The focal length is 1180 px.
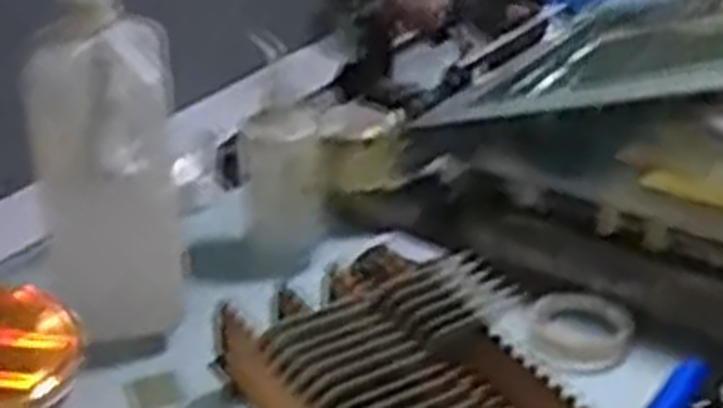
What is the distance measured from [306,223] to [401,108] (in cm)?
15.4

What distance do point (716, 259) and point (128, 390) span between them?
1.707 ft

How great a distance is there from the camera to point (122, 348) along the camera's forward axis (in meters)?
1.02

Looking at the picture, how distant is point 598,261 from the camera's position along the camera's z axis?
1.15 meters

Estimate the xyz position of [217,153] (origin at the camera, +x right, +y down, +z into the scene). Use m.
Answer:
(-0.153, -0.053, 1.265)

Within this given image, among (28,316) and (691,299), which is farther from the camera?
(691,299)

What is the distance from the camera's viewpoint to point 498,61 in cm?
125.2

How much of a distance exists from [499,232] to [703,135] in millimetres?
234

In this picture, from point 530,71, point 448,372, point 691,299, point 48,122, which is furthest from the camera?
point 530,71

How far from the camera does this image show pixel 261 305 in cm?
101.1

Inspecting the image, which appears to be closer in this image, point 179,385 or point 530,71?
point 179,385

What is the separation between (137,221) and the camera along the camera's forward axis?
1023 millimetres

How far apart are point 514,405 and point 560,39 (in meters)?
0.58

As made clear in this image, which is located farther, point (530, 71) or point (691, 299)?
point (530, 71)

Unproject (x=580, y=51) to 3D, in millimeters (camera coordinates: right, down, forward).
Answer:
(241, -167, 1295)

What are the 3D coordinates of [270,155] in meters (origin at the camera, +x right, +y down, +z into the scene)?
(-0.086, -0.045, 1.116)

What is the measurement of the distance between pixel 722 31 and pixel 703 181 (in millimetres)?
237

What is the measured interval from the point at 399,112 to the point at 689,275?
329 millimetres

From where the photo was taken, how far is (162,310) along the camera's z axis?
106.7 cm

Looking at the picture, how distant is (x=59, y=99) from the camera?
0.94 meters

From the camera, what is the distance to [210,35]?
1.91 m

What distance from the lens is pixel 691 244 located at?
103.8 centimetres

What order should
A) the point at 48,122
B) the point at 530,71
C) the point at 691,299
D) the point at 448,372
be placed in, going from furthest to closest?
the point at 530,71, the point at 691,299, the point at 48,122, the point at 448,372
